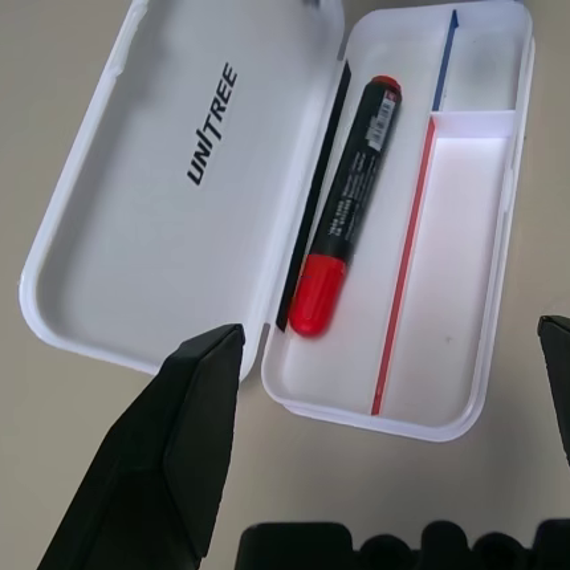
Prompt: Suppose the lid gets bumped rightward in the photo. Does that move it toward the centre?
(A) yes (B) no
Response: A

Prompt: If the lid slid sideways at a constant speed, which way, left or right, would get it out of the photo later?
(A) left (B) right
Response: B

